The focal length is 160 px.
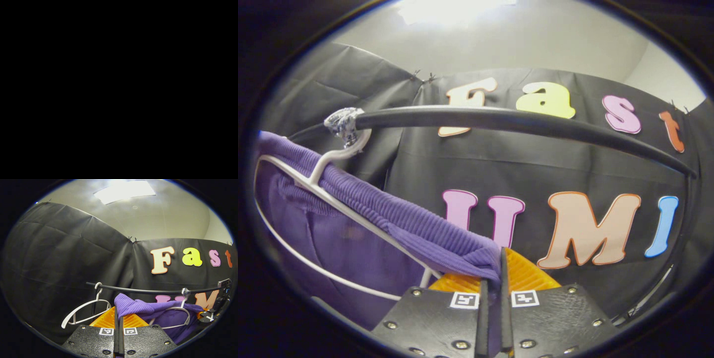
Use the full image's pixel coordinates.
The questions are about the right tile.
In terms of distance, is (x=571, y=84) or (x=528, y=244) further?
(x=571, y=84)

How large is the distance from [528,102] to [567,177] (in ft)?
1.255

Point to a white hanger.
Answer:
(323, 199)

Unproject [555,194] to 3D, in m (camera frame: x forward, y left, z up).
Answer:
(0.408, -0.226, -0.050)

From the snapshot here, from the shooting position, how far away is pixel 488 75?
68.9 centimetres

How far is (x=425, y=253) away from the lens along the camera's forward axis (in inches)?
3.77

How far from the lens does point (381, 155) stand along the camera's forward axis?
1.999 feet

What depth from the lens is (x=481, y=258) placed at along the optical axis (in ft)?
0.330

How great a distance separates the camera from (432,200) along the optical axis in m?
0.584

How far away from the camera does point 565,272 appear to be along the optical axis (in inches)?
14.63

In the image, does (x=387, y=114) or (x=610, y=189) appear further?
(x=610, y=189)

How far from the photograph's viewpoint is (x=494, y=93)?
625 mm

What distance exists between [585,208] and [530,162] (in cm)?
23.6

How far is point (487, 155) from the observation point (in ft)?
1.787

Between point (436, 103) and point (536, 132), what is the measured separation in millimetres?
824

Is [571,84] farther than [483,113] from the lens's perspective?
Yes

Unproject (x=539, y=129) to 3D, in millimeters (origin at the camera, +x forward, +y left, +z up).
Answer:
(96, -42, 39)

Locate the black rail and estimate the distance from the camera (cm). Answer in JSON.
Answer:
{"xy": [521, 122], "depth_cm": 9.6}

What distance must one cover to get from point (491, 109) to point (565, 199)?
1.324 feet
